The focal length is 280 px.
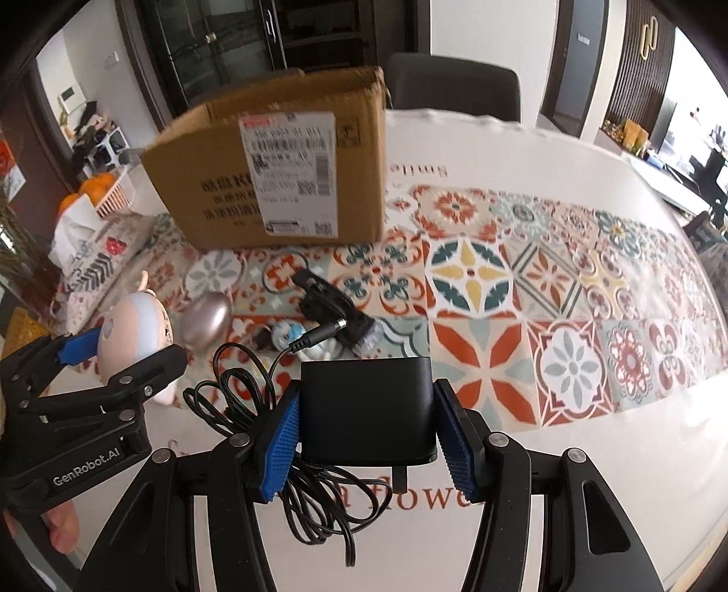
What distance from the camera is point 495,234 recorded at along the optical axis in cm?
28.4

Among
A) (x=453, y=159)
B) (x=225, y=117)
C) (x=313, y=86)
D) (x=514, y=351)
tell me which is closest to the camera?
(x=514, y=351)

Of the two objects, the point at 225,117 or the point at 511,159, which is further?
the point at 511,159

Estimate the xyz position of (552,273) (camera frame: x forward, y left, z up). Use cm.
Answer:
(25.4, -19.9, 4.3)

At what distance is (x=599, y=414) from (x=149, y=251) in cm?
59.2

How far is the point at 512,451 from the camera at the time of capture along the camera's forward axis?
0.216 ft

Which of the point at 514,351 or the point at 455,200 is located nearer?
the point at 514,351

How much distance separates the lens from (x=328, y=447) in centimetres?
9.4

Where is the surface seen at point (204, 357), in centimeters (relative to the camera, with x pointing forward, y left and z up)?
(23.4, 15.7, -4.2)

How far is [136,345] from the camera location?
0.365 feet

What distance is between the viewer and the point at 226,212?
24.3cm

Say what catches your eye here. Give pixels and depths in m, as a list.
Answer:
- black power adapter (366, 405): 0.100 m
- patterned tablecloth (500, 283): 0.252 m

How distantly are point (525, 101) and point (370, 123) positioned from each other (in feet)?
4.91

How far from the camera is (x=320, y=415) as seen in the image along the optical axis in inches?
3.91

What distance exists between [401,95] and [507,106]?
0.946 feet

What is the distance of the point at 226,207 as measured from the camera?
0.24 metres

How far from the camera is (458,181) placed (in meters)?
0.34

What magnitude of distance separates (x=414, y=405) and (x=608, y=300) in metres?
0.29
